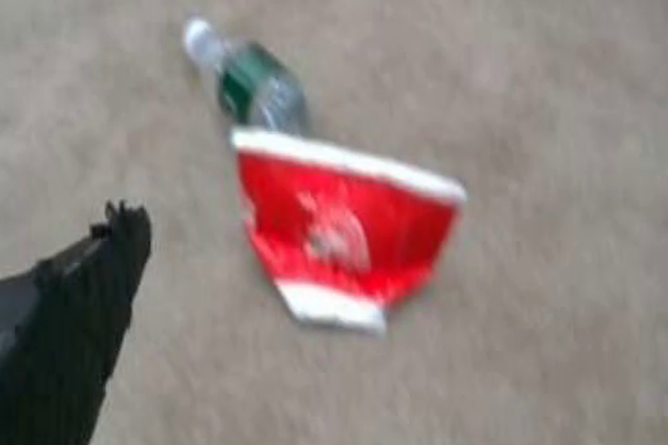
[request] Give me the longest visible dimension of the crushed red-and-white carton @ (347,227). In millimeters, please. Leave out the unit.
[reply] 137
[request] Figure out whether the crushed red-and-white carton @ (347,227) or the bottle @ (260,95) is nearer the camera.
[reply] crushed red-and-white carton
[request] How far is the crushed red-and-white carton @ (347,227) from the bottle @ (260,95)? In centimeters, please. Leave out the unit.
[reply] 14.1
